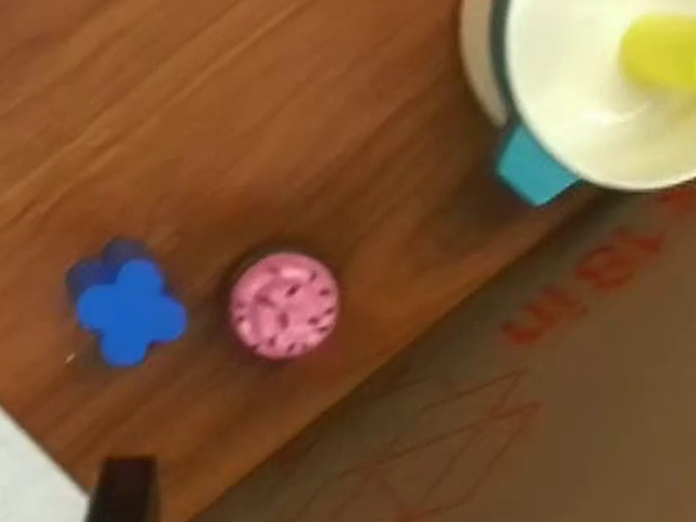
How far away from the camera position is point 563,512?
1.563 feet

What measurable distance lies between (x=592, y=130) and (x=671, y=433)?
0.132m

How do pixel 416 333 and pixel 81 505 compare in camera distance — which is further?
pixel 81 505

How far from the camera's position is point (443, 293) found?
0.547m

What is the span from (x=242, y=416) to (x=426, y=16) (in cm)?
18.6

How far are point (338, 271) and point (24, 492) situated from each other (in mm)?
856

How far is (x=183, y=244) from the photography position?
512mm

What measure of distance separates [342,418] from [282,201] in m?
0.116

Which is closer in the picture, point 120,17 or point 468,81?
point 120,17

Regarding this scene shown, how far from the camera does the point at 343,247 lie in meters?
0.531

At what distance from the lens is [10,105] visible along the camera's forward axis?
47.7 centimetres

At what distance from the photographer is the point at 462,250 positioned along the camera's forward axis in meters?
0.544

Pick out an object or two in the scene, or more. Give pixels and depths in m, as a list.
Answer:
- yellow cylinder (693, 56): 0.492 m

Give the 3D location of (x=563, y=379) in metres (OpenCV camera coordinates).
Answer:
(0.091, 0.051, 0.528)

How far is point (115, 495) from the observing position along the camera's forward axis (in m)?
0.139

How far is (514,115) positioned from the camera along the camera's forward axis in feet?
1.574

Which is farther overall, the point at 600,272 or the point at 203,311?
the point at 600,272

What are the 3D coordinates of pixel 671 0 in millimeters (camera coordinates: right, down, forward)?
(134, -107, 535)
